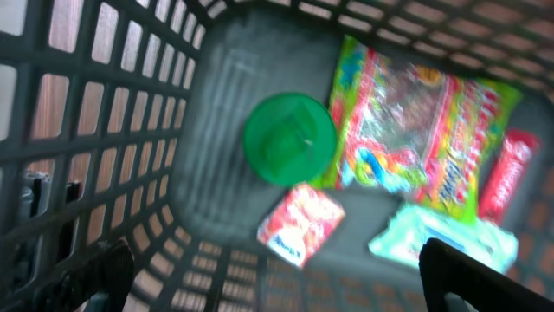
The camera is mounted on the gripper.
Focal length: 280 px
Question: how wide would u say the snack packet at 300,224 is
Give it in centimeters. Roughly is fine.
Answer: Approx. 7 centimeters.

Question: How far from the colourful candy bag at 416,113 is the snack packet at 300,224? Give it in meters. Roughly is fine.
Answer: Approx. 0.14 meters.

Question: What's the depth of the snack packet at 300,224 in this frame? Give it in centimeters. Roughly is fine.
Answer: Approx. 26 centimeters.

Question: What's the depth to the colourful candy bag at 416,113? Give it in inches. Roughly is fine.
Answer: Approx. 10 inches.

